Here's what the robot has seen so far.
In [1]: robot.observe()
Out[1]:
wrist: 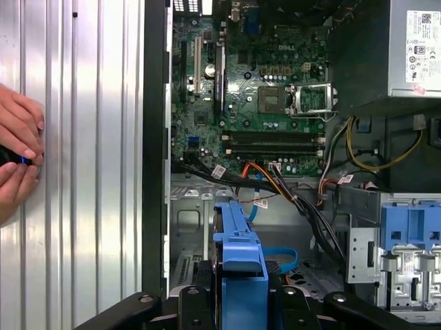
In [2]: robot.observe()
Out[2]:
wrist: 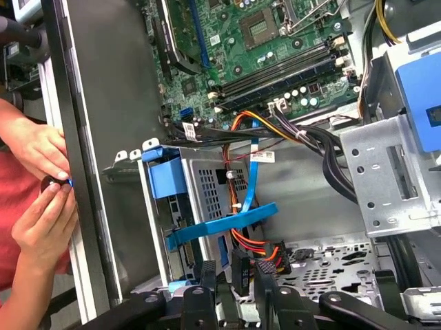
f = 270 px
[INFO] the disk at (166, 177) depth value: 21.9 centimeters
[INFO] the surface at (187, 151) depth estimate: 23.7 centimeters
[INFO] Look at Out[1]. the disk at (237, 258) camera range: 13.0 centimeters
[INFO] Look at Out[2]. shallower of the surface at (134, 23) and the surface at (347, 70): the surface at (347, 70)
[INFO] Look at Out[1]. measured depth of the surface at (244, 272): 13.2 centimeters
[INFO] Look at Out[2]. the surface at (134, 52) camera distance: 36.6 centimeters
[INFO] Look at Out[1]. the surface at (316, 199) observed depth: 44.5 centimeters
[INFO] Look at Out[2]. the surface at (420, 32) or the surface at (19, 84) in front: the surface at (420, 32)
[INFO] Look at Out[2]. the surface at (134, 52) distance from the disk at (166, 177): 23.2 centimeters
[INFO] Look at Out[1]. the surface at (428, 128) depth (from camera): 30.8 centimeters
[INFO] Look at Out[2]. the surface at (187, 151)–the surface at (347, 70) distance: 19.3 centimeters
